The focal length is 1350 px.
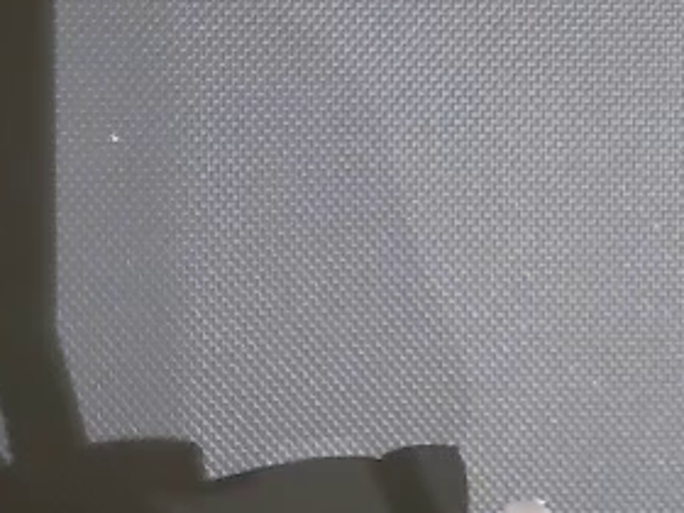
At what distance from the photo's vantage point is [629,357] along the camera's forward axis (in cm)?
13.9

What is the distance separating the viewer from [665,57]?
136mm

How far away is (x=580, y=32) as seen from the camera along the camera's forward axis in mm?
136

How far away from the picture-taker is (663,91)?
137 mm

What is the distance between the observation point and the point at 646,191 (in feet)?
0.45

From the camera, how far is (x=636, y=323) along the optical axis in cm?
13.9

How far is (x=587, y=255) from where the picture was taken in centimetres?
13.8

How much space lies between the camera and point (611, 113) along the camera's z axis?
5.39 inches

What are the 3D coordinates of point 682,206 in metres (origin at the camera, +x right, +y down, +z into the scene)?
(0.036, -0.005, 0.138)

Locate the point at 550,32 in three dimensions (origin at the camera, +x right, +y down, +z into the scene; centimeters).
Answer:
(2.1, -2.3, 13.7)

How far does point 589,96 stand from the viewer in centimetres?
13.7
